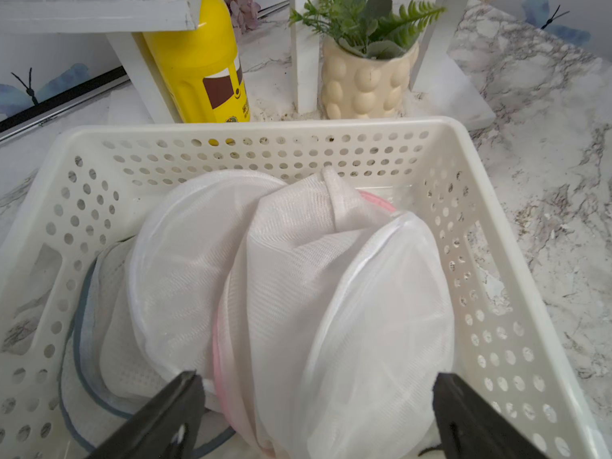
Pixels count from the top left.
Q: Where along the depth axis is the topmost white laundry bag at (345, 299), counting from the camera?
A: 14.0 centimetres.
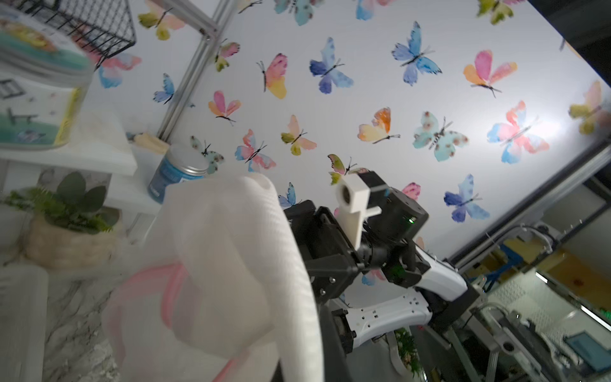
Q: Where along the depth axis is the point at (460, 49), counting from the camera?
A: 56.7 centimetres.
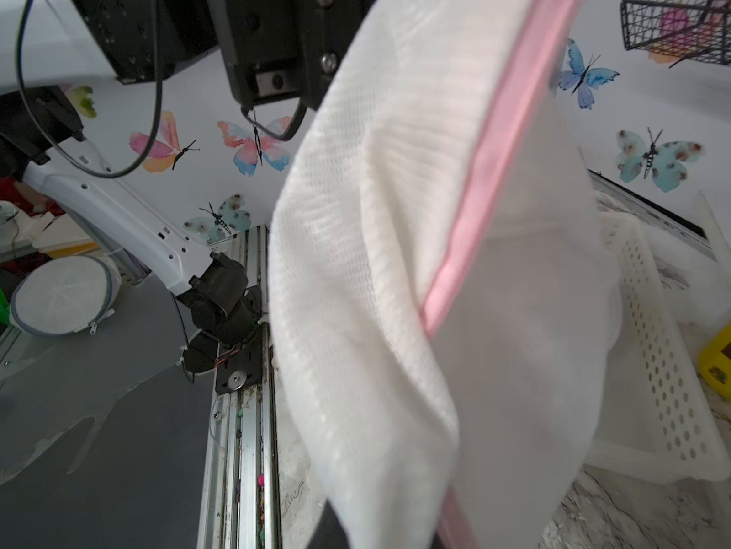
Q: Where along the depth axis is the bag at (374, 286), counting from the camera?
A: 7.3 centimetres.
